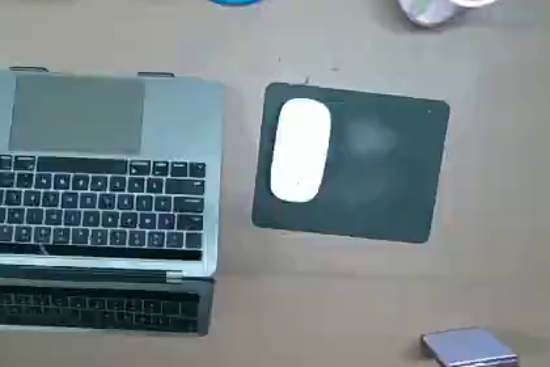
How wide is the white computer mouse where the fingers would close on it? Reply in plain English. Approximately 57 mm.
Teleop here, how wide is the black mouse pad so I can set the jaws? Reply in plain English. 207 mm wide.
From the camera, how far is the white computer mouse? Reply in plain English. The depth is 545 mm.
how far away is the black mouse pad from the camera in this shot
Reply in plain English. Around 578 mm.
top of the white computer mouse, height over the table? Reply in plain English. It reaches 25 mm.
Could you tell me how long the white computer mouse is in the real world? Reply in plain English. I'd guess 112 mm.
